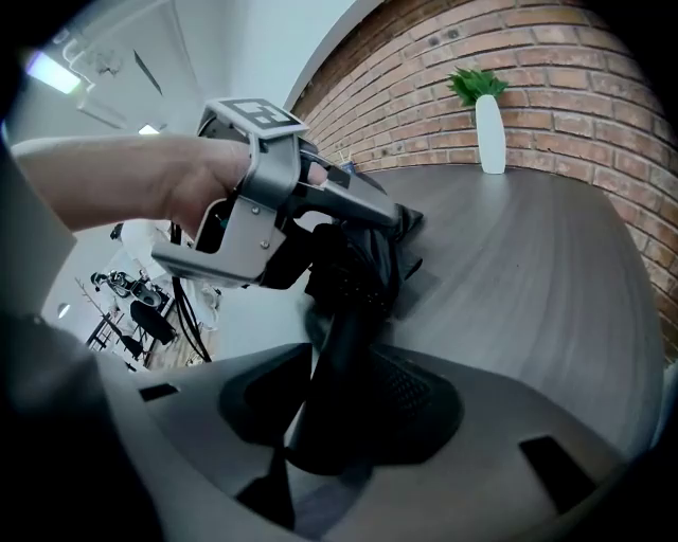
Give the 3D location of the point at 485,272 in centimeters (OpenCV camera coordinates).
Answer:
(14.9, 0.7, 12.9)

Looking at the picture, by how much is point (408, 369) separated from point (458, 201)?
0.319m

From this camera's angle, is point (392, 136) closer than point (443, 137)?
No

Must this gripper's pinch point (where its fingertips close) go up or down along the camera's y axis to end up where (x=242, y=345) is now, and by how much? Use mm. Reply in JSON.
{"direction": "down", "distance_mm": 53}

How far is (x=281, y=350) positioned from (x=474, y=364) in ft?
0.423

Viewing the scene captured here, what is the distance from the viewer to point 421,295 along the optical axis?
0.144 meters

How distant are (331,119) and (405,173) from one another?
27.30 inches

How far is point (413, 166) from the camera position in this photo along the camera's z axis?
0.606m

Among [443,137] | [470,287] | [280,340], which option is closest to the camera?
[470,287]

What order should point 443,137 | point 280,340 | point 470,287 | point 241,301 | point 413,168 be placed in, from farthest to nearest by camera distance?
point 413,168, point 443,137, point 241,301, point 280,340, point 470,287

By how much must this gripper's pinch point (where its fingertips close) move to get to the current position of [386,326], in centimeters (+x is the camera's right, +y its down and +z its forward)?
(4.9, 0.2, 2.8)

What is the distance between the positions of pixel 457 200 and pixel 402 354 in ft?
1.030

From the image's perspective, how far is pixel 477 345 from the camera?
3.54 inches

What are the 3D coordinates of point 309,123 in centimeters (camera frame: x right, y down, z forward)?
(-23.2, -110.9, 99.1)

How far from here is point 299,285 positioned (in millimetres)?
230

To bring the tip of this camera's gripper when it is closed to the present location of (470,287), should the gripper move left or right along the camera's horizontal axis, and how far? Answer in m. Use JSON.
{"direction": "right", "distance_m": 0.132}

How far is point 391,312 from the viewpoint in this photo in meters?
0.143

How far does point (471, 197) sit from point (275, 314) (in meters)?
0.400

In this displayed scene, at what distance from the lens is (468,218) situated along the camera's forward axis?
0.667ft

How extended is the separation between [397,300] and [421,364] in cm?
8.9

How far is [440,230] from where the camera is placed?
209 mm

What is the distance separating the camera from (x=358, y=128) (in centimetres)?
71.0

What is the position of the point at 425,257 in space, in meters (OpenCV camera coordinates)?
(0.104, -0.009, 0.181)

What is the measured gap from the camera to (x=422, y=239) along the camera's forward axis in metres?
0.208

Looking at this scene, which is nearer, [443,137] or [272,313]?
[272,313]

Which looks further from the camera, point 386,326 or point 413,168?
point 413,168

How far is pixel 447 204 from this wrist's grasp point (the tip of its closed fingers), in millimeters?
307
